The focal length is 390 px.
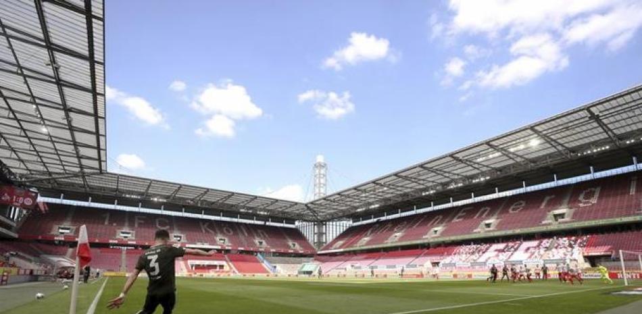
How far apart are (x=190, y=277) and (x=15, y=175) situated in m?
26.0

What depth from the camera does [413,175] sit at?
5747cm

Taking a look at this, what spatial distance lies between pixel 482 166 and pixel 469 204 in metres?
16.8

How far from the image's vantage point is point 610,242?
4238 centimetres

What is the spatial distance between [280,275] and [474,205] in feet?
115

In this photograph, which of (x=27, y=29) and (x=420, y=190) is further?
(x=420, y=190)

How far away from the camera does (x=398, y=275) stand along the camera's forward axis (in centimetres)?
5691

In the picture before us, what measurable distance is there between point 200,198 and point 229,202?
5.66 meters

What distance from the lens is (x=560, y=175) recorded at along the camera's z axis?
186 feet

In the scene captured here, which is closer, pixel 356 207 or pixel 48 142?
pixel 48 142

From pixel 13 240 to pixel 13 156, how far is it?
68.1ft

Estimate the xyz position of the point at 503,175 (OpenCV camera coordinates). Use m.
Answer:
(25.03, 2.59, 53.44)

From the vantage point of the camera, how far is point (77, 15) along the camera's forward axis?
19.7 metres

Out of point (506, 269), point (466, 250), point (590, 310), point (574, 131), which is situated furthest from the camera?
point (466, 250)

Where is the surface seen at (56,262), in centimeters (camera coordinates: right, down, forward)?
(-3673, 1464, 5419)

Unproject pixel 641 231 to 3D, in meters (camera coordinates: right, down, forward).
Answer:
(34.30, 8.02, 41.75)

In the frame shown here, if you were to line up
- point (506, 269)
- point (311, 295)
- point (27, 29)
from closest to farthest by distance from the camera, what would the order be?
point (311, 295) → point (27, 29) → point (506, 269)

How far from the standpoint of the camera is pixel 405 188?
64375mm

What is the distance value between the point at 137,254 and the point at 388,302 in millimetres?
62869

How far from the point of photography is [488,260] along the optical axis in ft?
165

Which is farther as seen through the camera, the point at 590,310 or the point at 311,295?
the point at 311,295

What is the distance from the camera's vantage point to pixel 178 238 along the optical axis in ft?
235

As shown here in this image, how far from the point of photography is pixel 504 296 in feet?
52.9
